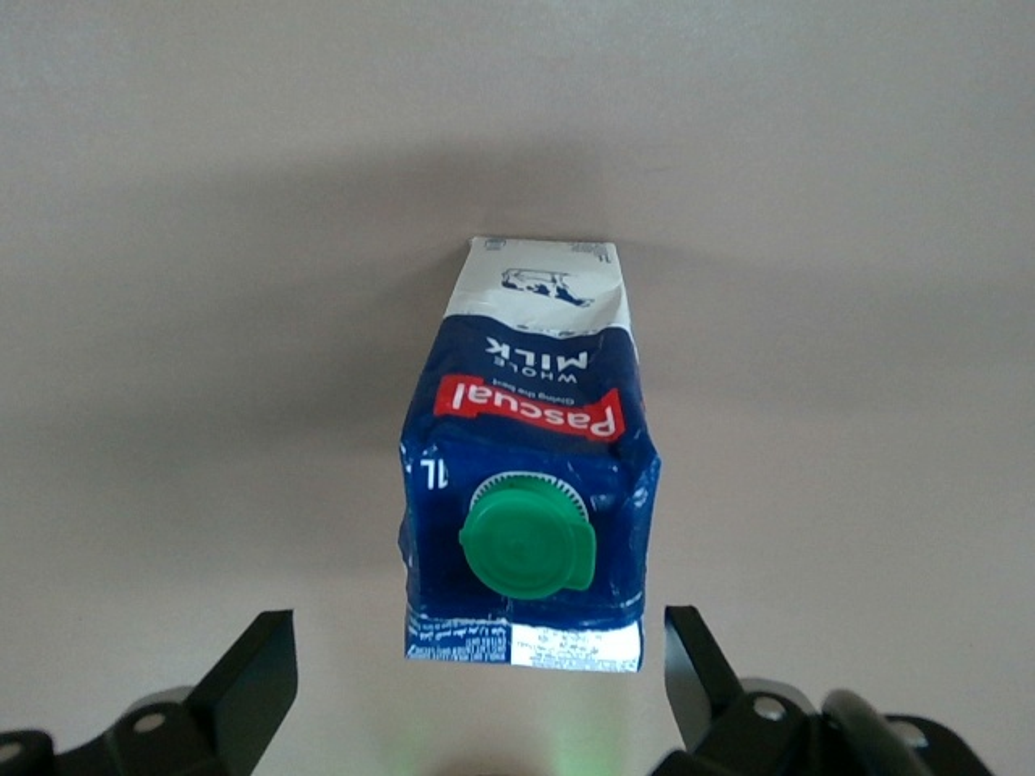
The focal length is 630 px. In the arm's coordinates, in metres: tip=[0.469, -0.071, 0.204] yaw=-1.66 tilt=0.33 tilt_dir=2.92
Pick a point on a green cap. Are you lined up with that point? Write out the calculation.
Green cap: at (526, 534)
Where the gripper would land: (482, 598)
Error right in the picture ≈ 0.012 m
Error up in the picture ≈ 0.023 m
Picture right, in the arm's axes = (cos(yaw), sin(yaw)) = (cos(-1.66), sin(-1.66)) = (-0.089, -0.996)
Picture up, in the arm's axes = (-sin(yaw), cos(yaw)) = (0.996, -0.089)
Move = error right × picture right + error up × picture up = 0.012 × (-0.089, -0.996) + 0.023 × (0.996, -0.089) = (0.022, -0.014) m
Goal = tip + move = (0.469, -0.071) + (0.022, -0.014) = (0.491, -0.085) m
Length of the move = √(0.022² + (-0.014)²) = 0.026 m
Lined up (within 0.02 m)? 0.026 ≥ 0.02, so no
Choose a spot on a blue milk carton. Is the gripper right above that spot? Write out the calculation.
Blue milk carton: at (534, 468)
Where the gripper would land: (482, 598)
Error right in the picture ≈ 0.014 m
Error up in the picture ≈ 0.034 m
Picture right, in the arm's axes = (cos(yaw), sin(yaw)) = (cos(-1.66), sin(-1.66)) = (-0.089, -0.996)
Picture up, in the arm's axes = (-sin(yaw), cos(yaw)) = (0.996, -0.089)
Move = error right × picture right + error up × picture up = 0.014 × (-0.089, -0.996) + 0.034 × (0.996, -0.089) = (0.033, -0.017) m
Goal = tip + move = (0.469, -0.071) + (0.033, -0.017) = (0.502, -0.088) m
Length of the move = √(0.033² + (-0.017)²) = 0.037 m
Lined up (within 0.02 m)? 0.037 ≥ 0.02, so no
